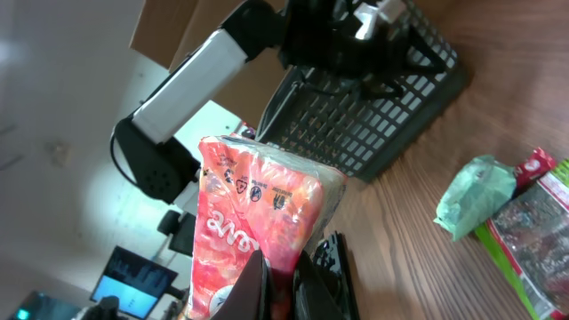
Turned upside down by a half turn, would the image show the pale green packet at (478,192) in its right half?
no
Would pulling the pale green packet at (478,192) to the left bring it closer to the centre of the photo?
yes
